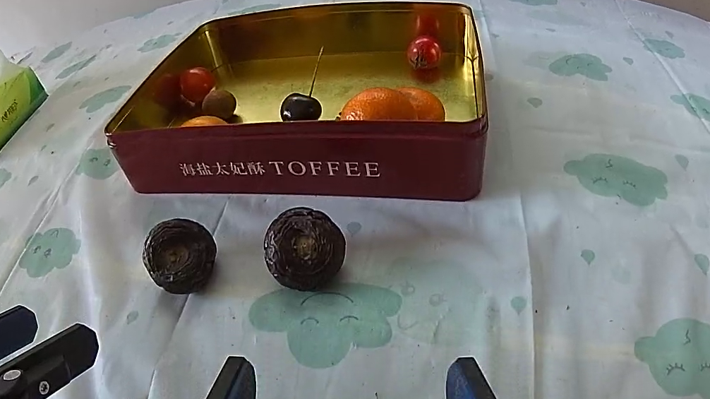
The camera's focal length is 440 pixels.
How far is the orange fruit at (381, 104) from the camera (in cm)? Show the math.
Real size ≈ 3.4 cm
Edges: (345, 104), (411, 104)
Size in the image = 411 - 345 = 66 px
Distance = focal length × real size / size in the image = 440 × 3.4 / 66 = 22.7 cm
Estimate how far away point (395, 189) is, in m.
0.234
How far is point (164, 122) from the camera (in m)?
0.310
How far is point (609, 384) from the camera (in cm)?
15.8
